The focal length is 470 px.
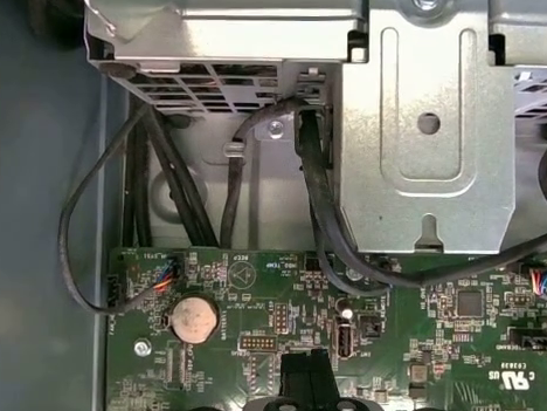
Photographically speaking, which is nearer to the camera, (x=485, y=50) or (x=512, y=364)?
(x=485, y=50)

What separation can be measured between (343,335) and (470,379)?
0.06m

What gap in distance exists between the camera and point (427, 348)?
20.9 centimetres

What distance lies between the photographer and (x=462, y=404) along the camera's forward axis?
0.21 meters

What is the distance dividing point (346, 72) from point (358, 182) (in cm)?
3.1

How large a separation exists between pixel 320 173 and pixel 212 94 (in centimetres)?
6.2

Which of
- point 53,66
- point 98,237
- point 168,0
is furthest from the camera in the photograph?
point 98,237

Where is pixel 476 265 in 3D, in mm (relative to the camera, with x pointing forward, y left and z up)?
(199, -87, -26)

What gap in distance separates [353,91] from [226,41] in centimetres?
3.9

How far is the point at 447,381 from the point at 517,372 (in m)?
0.03

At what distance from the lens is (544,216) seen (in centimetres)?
22.0

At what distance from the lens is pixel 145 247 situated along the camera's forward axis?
0.695 ft

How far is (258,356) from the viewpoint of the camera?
21.1 cm

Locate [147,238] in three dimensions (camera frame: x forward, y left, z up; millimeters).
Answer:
(225, 60, -16)

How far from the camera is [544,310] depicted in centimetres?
20.8

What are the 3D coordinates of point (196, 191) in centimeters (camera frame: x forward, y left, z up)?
(22.1, 3.6, 0.7)

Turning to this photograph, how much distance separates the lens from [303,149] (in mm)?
145

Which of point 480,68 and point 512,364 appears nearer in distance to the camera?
point 480,68

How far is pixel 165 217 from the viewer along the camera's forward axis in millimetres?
227

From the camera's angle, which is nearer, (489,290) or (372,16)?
(372,16)

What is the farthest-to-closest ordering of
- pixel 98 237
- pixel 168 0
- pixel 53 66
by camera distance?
pixel 98 237, pixel 53 66, pixel 168 0

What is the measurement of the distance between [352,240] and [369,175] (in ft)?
0.06

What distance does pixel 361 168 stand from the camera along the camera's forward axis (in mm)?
127
